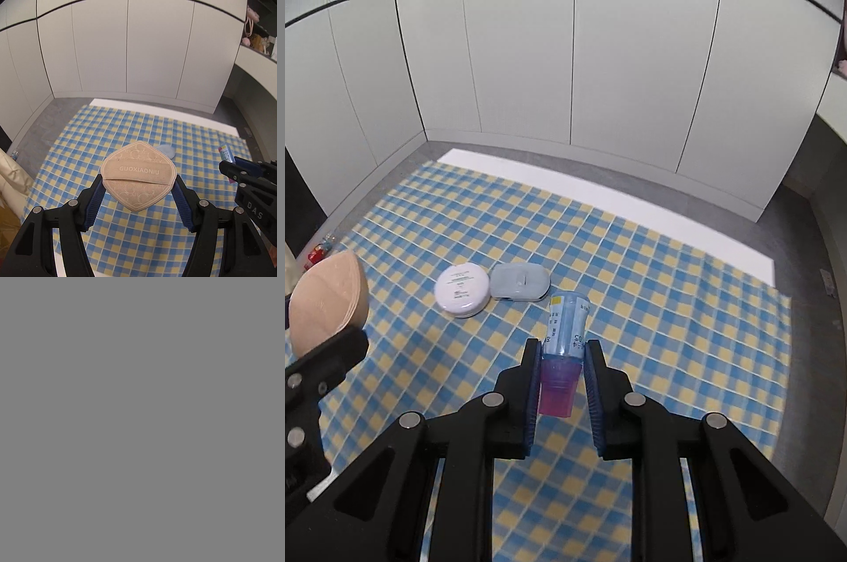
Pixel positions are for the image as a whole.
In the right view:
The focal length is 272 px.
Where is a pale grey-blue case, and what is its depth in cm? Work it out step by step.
Position in the image: (520, 281)
Edges: (490, 280), (550, 283)
Apparent size = sqrt((550 - 490)^2 + (283 - 280)^2) = 60 px
Physical size: about 5.8 cm
Distance from the camera = focal length * physical size / apparent size = 272 * 5.8 / 60 = 26.3 cm
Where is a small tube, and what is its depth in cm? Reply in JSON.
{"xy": [564, 349], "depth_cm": 11.1}
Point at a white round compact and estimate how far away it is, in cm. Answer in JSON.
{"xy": [462, 289], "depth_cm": 24.5}
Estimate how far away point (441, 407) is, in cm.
19.9
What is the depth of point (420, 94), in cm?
106.1
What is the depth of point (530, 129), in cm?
108.8
